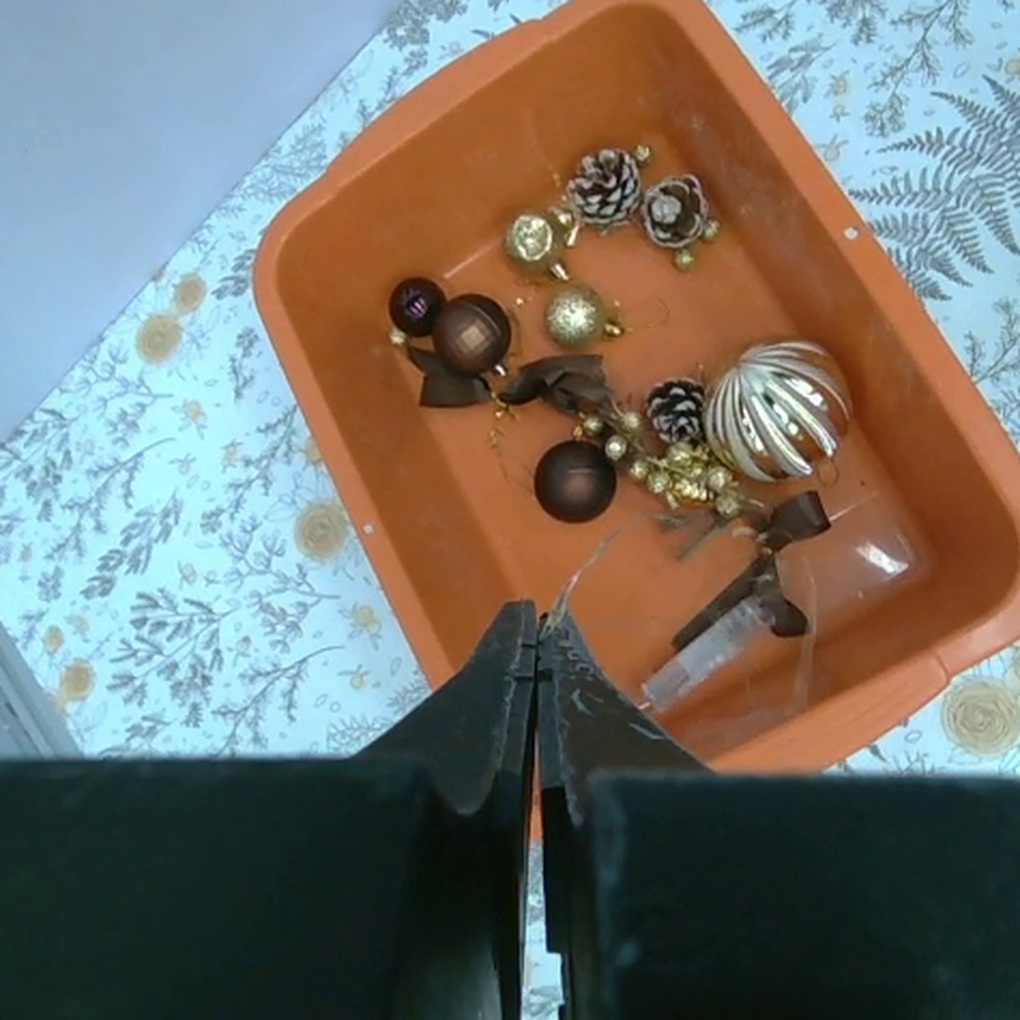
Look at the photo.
(1) If something struck the striped gold ball on its left as seen in the photo, would the striped gold ball move toward the middle or the edge of the frame?
Solution: the edge
(2) If the camera were level and pointing due north, would the striped gold ball be toward the west or east?
Solution: east
